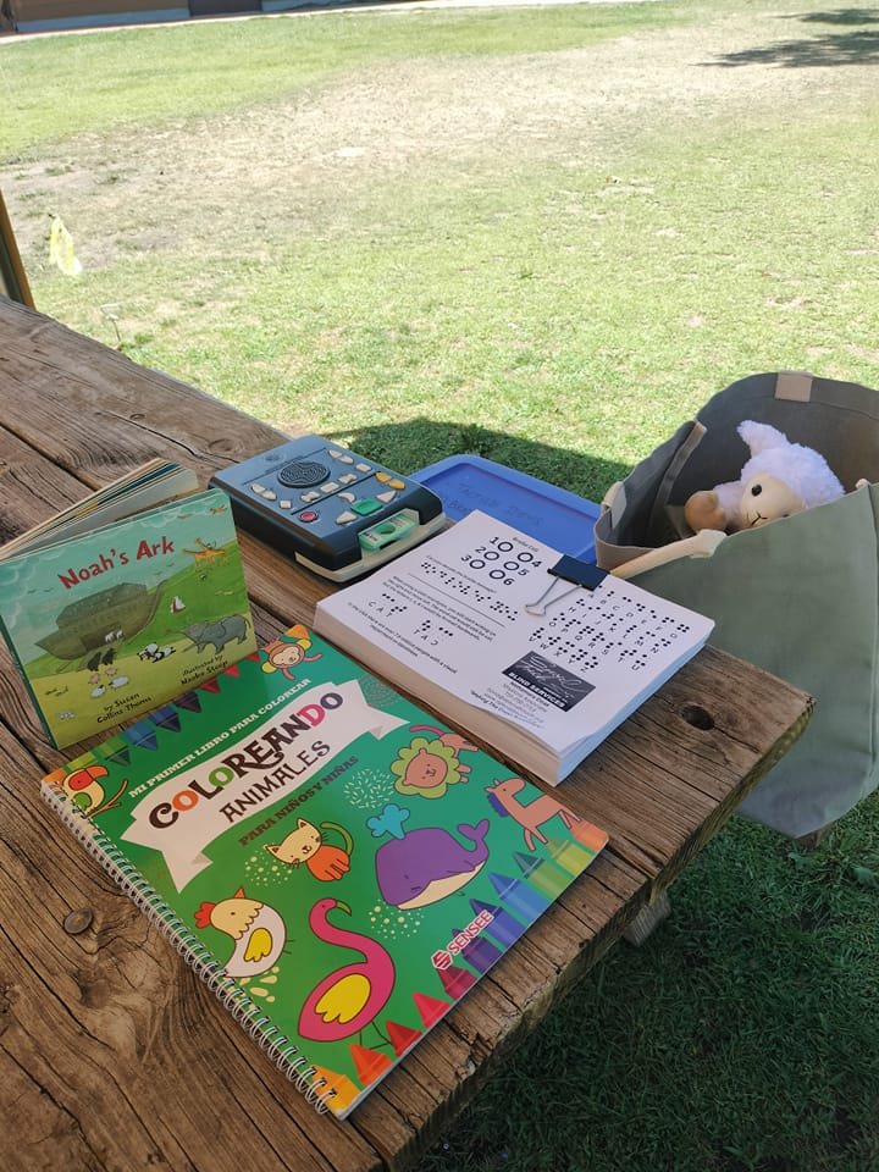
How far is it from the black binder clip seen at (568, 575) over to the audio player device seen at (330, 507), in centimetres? 19.4 cm
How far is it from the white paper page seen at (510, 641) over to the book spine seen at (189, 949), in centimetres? 29.5 cm
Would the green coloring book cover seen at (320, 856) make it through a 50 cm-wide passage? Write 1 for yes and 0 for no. 1
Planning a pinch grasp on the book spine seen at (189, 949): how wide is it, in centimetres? 1.2 cm
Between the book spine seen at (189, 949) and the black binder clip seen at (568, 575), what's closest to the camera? the book spine
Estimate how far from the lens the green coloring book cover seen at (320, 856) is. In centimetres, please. 72.9 cm
